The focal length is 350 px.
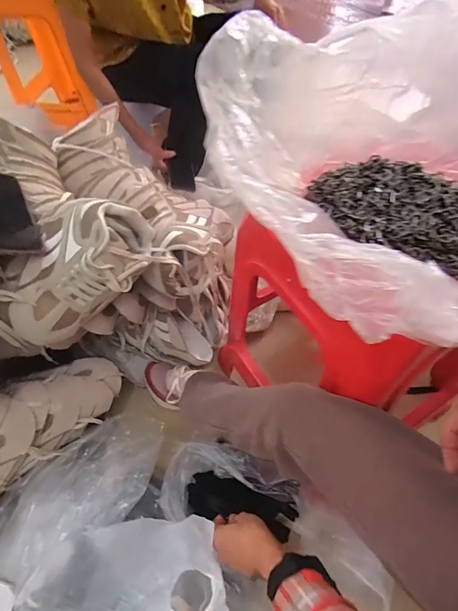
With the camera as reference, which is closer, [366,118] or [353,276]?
[353,276]

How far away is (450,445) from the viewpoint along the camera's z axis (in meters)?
0.33

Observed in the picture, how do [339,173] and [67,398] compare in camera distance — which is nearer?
[339,173]

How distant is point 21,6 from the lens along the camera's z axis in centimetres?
109.0

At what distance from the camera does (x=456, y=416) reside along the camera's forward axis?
328 millimetres

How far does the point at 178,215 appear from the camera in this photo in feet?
2.11

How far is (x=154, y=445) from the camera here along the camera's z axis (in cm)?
60.9

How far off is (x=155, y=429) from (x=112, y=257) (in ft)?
1.01

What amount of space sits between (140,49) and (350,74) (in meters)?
0.74

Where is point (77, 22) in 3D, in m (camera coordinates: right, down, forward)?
(-0.355, -0.664, 0.886)

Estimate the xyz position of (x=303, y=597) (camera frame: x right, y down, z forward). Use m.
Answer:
(0.073, 0.285, 0.327)

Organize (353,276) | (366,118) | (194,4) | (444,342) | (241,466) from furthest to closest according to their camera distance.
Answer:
(194,4)
(241,466)
(366,118)
(353,276)
(444,342)

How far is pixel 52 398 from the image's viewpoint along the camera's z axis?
59.7 cm

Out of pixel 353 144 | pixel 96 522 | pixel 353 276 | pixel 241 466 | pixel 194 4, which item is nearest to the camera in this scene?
pixel 353 276

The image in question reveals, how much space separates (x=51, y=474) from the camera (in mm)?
591

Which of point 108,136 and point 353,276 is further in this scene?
point 108,136

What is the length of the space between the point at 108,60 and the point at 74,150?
483 millimetres

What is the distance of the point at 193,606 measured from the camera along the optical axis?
447mm

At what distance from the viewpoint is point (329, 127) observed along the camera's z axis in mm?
423

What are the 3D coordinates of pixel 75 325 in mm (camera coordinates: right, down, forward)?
(-240, 32, 565)

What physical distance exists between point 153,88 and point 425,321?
3.632ft

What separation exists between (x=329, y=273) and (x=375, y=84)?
0.32m

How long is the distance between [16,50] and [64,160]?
1924 millimetres
